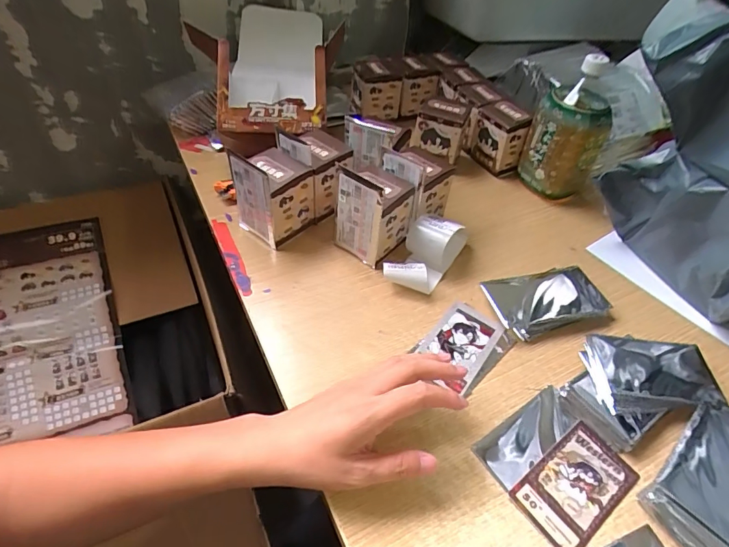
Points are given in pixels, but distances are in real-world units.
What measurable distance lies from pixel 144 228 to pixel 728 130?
104.9cm

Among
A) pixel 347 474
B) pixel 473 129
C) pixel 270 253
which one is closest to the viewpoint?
pixel 347 474

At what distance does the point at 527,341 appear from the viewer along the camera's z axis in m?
0.501

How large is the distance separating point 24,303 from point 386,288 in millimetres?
788

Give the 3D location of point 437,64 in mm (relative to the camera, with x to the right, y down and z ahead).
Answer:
(142, -405, 860)

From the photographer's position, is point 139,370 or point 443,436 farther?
point 139,370

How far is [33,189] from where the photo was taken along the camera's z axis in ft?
3.358

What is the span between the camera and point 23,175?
1001 mm

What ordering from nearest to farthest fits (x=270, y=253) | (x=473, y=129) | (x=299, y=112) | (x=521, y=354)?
(x=521, y=354)
(x=270, y=253)
(x=299, y=112)
(x=473, y=129)

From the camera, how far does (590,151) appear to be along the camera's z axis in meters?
0.644

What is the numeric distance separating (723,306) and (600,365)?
0.178 metres

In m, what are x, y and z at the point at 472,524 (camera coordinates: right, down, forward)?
(0.090, 0.209, 0.370)

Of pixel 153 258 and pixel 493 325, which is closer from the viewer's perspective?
pixel 493 325

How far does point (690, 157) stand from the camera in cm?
52.5

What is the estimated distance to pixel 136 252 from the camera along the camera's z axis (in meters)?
1.003

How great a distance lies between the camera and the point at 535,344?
50.2cm

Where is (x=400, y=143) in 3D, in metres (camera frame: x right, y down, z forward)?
(0.050, -0.181, 0.619)

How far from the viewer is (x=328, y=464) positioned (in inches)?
13.50

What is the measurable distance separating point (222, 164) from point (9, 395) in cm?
59.1

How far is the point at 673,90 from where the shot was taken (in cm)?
47.6

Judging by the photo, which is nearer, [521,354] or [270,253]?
[521,354]

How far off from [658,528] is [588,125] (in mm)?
480

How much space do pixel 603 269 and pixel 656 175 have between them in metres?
0.133
